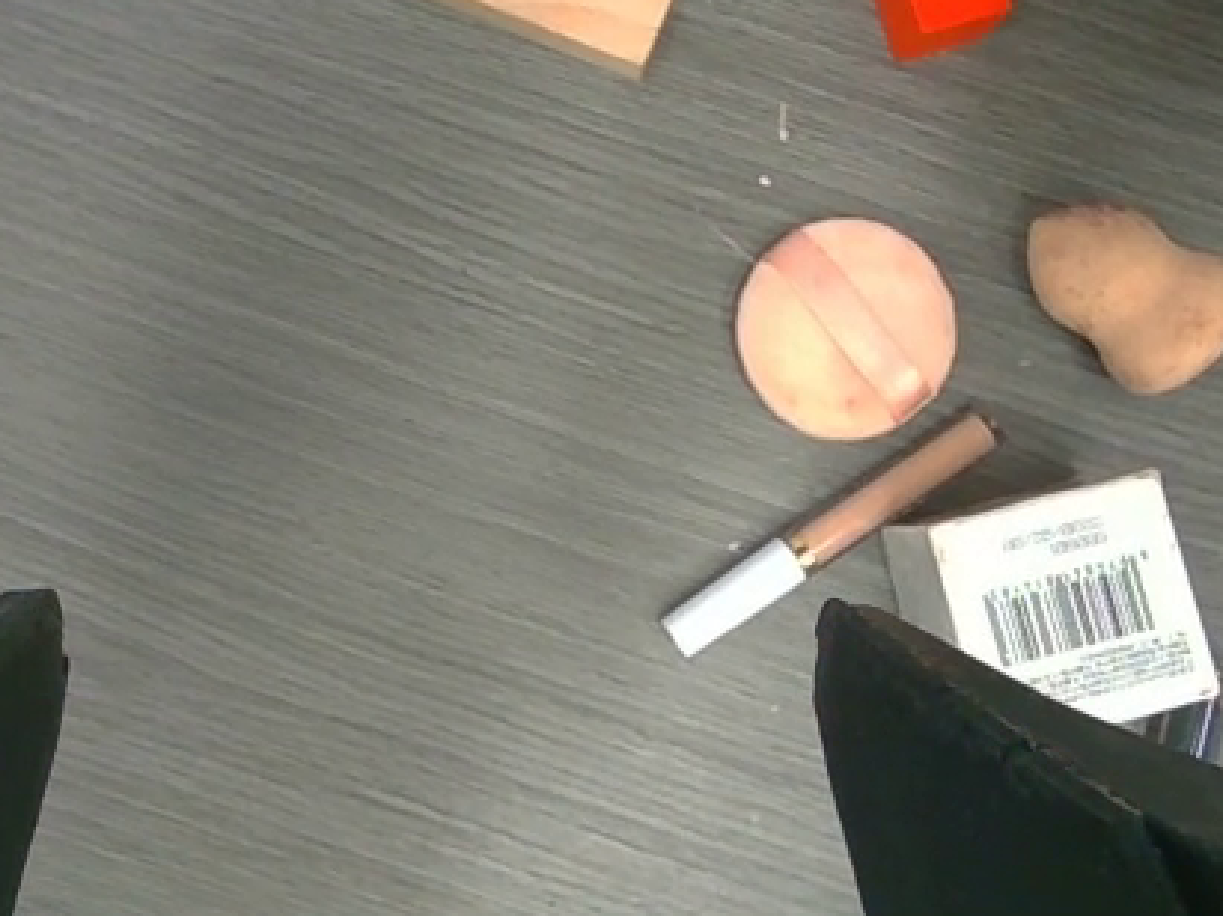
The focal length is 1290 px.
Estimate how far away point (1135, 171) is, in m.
0.353
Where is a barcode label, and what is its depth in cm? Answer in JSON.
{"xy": [1048, 596], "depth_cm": 30.4}
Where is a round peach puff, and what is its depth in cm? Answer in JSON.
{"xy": [843, 325], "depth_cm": 34.4}
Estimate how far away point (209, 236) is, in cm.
36.6
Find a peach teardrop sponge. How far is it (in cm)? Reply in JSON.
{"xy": [1141, 298], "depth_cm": 32.0}
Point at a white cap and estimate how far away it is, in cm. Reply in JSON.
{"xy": [736, 599], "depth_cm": 34.4}
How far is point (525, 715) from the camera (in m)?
0.356
